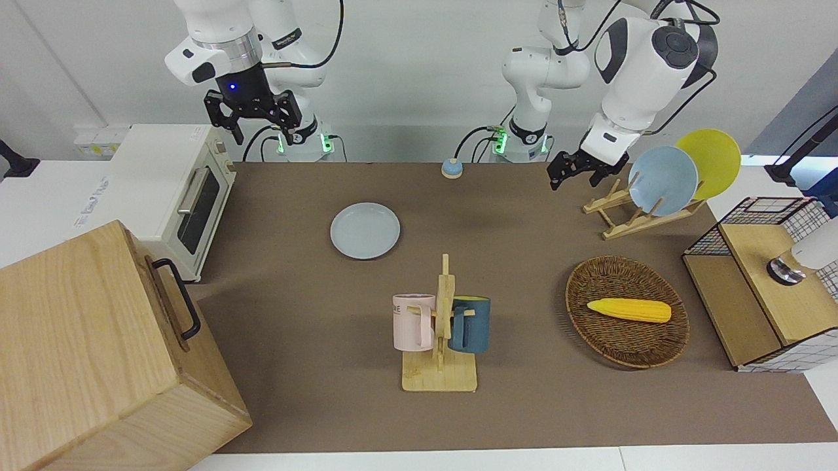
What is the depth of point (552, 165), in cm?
80.2
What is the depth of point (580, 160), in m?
0.768
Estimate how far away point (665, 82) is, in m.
0.579
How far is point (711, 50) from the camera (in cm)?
63.2
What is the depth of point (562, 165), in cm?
77.0
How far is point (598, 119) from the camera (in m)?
0.678
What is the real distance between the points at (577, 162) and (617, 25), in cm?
23.5
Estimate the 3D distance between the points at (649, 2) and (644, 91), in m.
0.275
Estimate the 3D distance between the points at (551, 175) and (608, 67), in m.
0.223
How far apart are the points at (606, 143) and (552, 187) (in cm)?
19.2
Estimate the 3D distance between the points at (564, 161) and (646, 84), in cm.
20.1
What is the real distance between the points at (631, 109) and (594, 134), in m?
0.064
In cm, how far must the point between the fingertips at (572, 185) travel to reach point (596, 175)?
5.2
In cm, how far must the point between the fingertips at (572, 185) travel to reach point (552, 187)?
5.5
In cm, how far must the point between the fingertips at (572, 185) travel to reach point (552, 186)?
5.8
